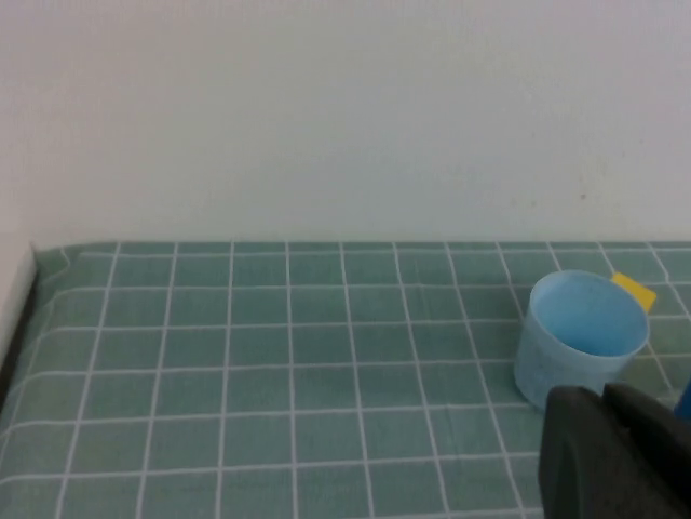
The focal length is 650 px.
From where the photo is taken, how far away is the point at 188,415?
46.2 cm

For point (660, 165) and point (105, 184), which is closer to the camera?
point (105, 184)

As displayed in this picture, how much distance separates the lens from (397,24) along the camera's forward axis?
0.469 m

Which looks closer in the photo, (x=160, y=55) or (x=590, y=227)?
(x=160, y=55)

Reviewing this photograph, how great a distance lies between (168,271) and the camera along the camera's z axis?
0.561 m

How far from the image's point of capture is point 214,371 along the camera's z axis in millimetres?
491

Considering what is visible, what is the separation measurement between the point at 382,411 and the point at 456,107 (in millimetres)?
241

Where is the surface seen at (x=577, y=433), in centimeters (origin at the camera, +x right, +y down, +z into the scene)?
(3.3, 2.4, 9.5)

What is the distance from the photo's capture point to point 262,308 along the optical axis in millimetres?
540

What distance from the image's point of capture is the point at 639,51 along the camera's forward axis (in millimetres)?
500

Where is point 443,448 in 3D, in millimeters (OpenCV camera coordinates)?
(66, 127, 460)

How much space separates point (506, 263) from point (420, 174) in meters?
0.119

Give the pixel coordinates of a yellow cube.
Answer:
(635, 292)

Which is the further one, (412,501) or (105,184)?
(105,184)

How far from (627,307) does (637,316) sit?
0.010 m

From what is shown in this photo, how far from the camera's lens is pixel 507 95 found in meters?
0.515

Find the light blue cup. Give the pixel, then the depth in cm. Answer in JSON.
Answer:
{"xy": [578, 337], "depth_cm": 50.2}

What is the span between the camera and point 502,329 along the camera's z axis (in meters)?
0.544

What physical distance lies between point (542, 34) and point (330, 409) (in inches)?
12.27
